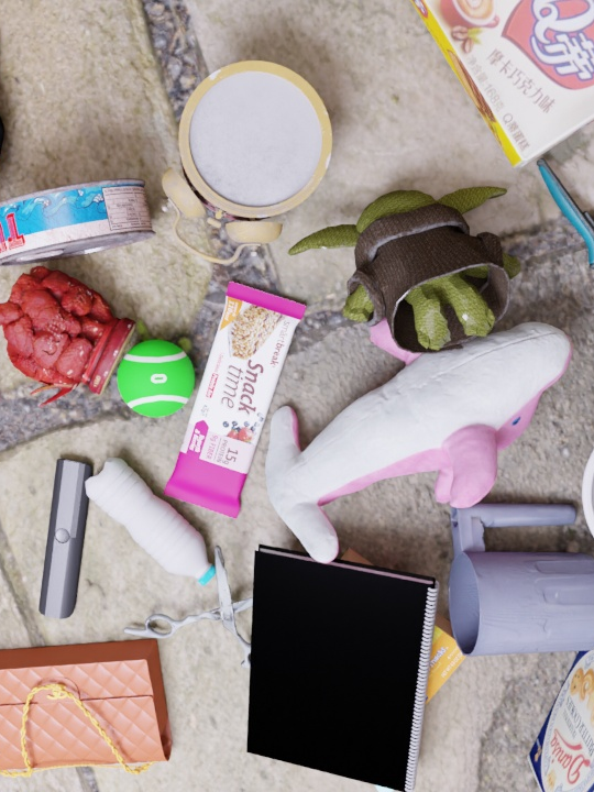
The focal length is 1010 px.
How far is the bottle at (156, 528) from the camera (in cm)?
88.0
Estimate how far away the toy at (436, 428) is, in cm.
81.5
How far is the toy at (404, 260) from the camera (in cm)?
77.4
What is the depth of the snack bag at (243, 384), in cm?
86.9
